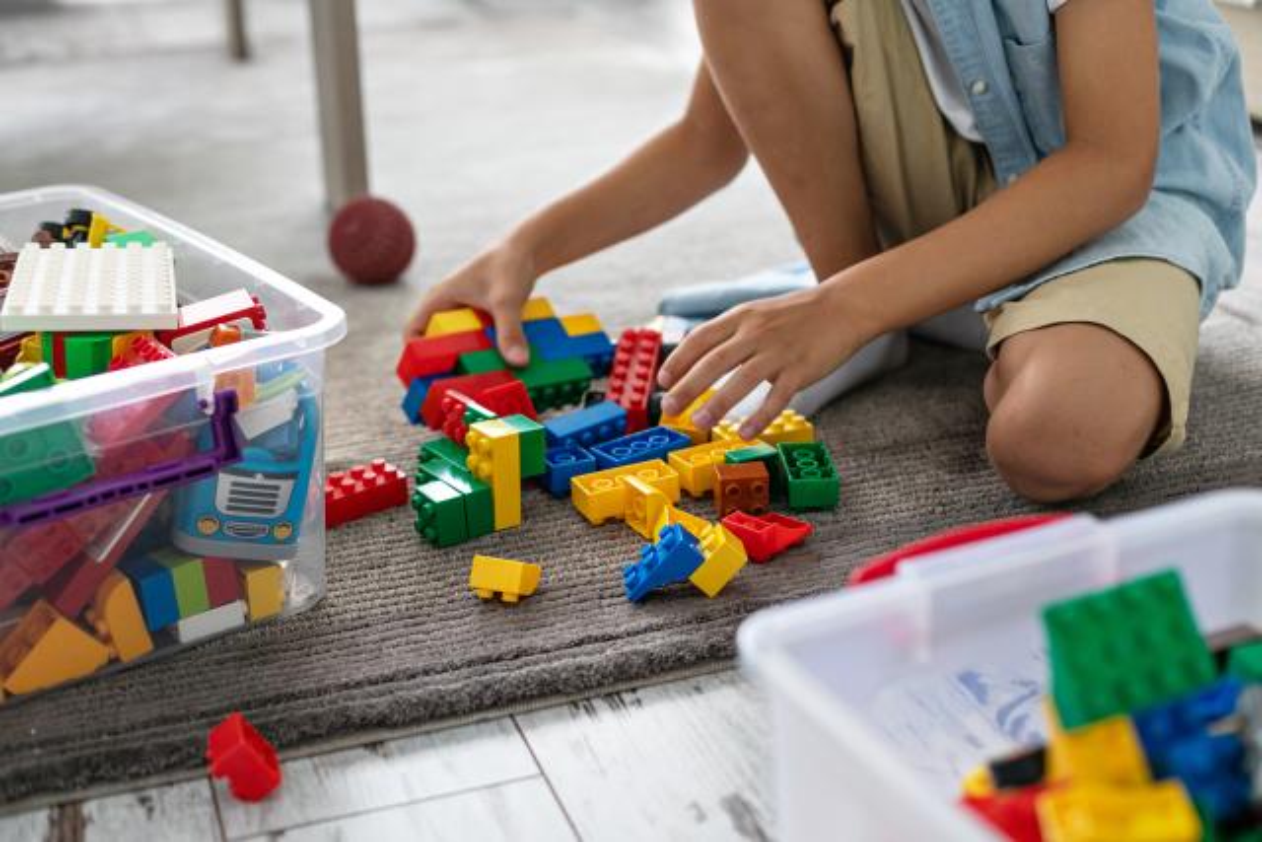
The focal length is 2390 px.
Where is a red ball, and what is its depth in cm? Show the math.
Position in the image: (371, 241)
Endpoints: (348, 204), (395, 279)
Apparent size = √((395 - 348)² + (279 - 204)²) = 89 px
Actual size ≈ 6.4 cm
Depth = focal length × actual size / apparent size = 2390 × 6.4 / 89 = 171.9 cm
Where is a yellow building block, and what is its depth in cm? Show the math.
Position in the image: (497, 468)
Endpoints: (486, 421), (511, 527)
Apparent size = √((511 - 486)² + (527 - 421)²) = 109 px
Actual size ≈ 6.1 cm
Depth = focal length × actual size / apparent size = 2390 × 6.1 / 109 = 133.8 cm
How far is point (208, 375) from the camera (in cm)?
117.1
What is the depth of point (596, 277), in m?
1.736
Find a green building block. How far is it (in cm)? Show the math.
Position in the image: (1124, 649)
Endpoints: (1051, 677), (1195, 622)
Apparent size = √((1195 - 1051)² + (677 - 622)²) = 154 px
Actual size ≈ 6.1 cm
Depth = focal length × actual size / apparent size = 2390 × 6.1 / 154 = 94.7 cm
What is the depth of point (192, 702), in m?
1.175
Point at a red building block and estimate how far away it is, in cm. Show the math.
Position in the image: (635, 375)
Endpoints: (628, 432), (641, 328)
Apparent size = √((641 - 628)² + (432 - 328)²) = 105 px
Actual size ≈ 6.4 cm
Depth = focal length × actual size / apparent size = 2390 × 6.4 / 105 = 145.7 cm
